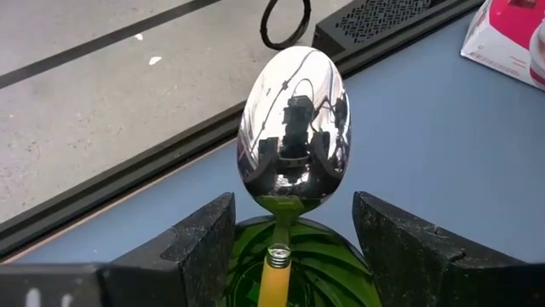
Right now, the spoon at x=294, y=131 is 3.0 cm from the gripper tips.
